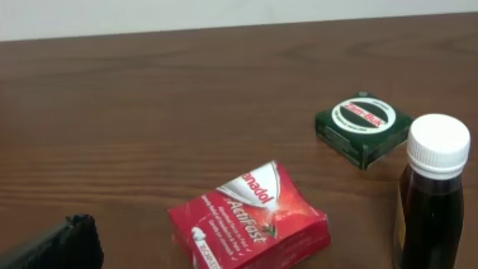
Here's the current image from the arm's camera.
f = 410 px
Measured from the gripper's fingertips, the farther of the green box at 361,126 and the red box at 249,227 is the green box.
Carrying the red box at 249,227 to the small dark bottle means a horizontal move to the right in the frame.
the depth move for the small dark bottle to reach the green box at 361,126, relative to the camera, is farther
For it to be horizontally centred in the picture, the white ribbed cap at 438,135 would have to travel to the left.
Pushing the white ribbed cap at 438,135 to the green box at 361,126 moves it, in depth from the camera, farther
